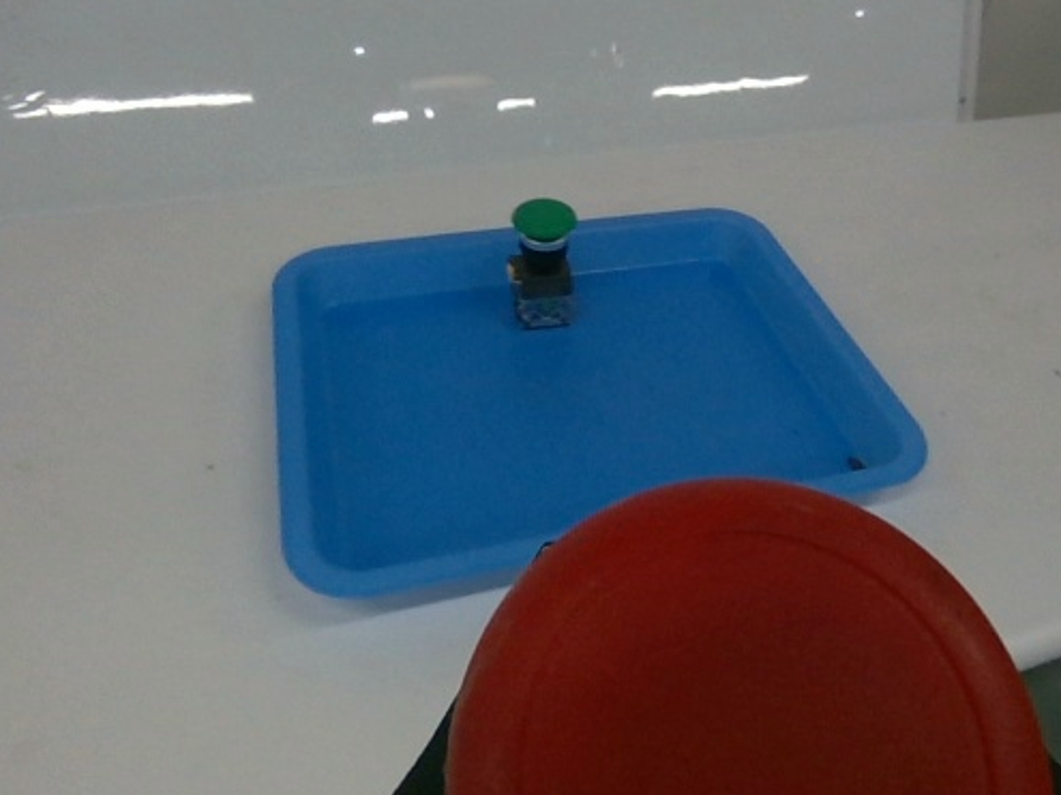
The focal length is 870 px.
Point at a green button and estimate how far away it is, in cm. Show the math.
Location: (541, 219)
Endpoints: (513, 219), (575, 219)
Size in pixels = 575 - 513 = 62 px
Physical size ≈ 3.6 cm
Depth = focal length · physical size / size in pixels = 870 · 3.6 / 62 = 50.5 cm
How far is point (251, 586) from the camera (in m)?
0.403
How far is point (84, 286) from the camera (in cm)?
54.9
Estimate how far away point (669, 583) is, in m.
0.069
